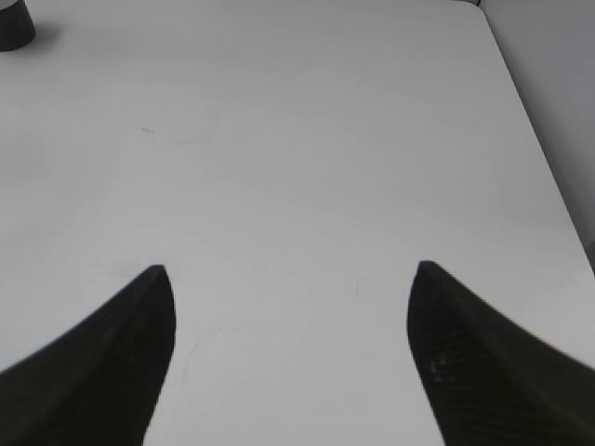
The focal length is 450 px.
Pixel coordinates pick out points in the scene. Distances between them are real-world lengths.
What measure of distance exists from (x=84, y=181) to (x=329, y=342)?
257 millimetres

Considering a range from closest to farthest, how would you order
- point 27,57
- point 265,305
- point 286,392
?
point 286,392 < point 265,305 < point 27,57

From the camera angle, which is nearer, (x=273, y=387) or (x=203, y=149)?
(x=273, y=387)

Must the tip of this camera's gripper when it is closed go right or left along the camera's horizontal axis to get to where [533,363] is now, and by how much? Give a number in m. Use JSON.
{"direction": "right", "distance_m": 0.039}

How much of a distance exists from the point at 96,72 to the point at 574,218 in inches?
20.51

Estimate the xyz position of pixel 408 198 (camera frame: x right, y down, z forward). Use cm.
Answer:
(10.2, -0.7, 42.6)

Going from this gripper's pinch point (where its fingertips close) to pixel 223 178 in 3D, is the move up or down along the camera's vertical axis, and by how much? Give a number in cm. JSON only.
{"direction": "up", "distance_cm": 5.1}

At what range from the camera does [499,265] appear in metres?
0.390

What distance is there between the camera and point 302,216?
1.329 feet

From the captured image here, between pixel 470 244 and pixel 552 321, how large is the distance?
3.32 inches

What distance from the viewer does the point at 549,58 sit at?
51.4cm

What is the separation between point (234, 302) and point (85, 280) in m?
0.116

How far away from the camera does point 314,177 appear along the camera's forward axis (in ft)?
1.419

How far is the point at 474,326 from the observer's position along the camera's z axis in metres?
0.087

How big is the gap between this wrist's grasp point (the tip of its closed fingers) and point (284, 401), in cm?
21.9

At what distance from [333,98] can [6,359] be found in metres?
0.376

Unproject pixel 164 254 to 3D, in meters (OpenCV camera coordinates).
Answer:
(-0.110, 0.039, 0.372)

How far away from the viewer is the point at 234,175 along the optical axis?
1.403ft

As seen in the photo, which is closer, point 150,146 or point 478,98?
point 150,146

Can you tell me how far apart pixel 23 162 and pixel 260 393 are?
0.299 meters

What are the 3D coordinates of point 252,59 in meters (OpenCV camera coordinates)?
(-0.055, -0.170, 0.532)

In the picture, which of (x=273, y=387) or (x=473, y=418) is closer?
(x=473, y=418)

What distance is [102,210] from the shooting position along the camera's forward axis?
39.3 centimetres

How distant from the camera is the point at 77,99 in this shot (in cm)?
47.1

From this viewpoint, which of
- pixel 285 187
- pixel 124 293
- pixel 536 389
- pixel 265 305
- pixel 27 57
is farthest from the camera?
pixel 27 57

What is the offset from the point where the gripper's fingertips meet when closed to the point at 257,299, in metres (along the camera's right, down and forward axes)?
(-0.031, 0.047, 0.233)

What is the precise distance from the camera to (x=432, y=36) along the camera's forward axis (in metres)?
0.586
